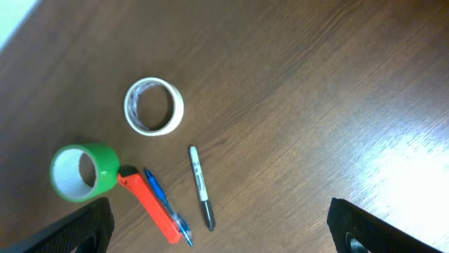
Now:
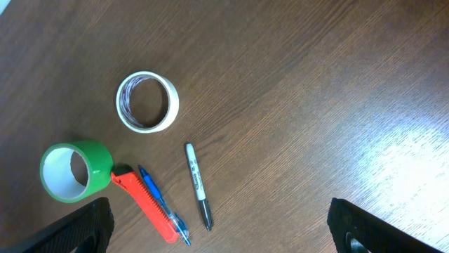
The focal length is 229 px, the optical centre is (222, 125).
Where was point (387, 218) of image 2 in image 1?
[384, 219]
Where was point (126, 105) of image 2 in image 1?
[134, 109]
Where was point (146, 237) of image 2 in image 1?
[150, 237]
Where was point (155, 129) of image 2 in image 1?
[160, 132]
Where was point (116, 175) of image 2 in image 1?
[122, 176]
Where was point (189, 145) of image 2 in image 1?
[192, 148]
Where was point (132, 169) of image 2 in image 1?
[138, 170]
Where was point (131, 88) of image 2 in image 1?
[138, 93]
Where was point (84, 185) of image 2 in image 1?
[91, 185]
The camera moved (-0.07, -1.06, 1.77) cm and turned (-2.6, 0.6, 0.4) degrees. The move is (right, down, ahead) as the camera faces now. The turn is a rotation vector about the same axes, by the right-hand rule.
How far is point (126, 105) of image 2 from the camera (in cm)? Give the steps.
Match in image 1: (134, 109)
Lens distortion: small
Corrected for the turn = (134, 109) rotated by (2.6, -0.6, -0.4) degrees = (131, 99)
Shift in y = 99 − 105 = -6 px, too small to triangulate
Estimated depth ≈ 35.7 cm
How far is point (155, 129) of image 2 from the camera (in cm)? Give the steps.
Match in image 1: (160, 132)
Lens distortion: small
Corrected for the turn = (160, 132) rotated by (2.6, -0.6, -0.4) degrees = (157, 122)
Shift in y = 122 − 129 = -7 px, too small to triangulate
Estimated depth ≈ 33.9 cm
